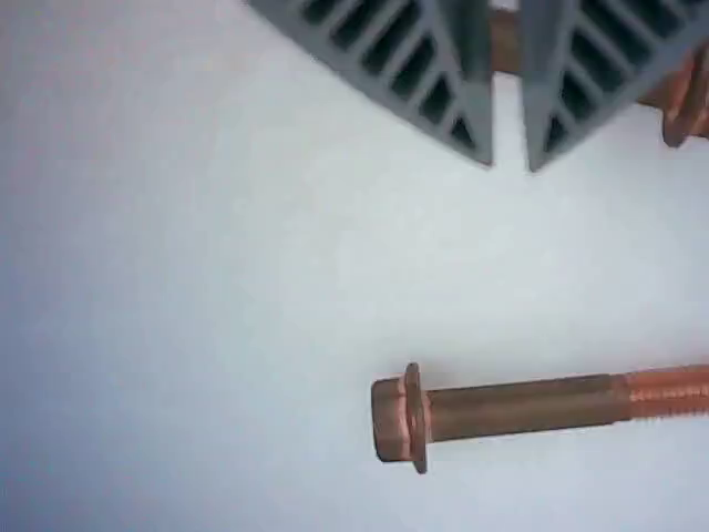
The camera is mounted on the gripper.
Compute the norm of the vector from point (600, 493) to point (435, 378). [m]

roughly 0.066 meters

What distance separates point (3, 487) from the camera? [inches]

roughly 6.7 inches

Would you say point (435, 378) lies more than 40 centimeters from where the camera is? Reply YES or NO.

NO

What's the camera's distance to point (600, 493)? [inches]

roughly 6.7 inches

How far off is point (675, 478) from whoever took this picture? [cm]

roughly 17.2 centimeters

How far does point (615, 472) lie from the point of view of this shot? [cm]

roughly 17.3 centimeters

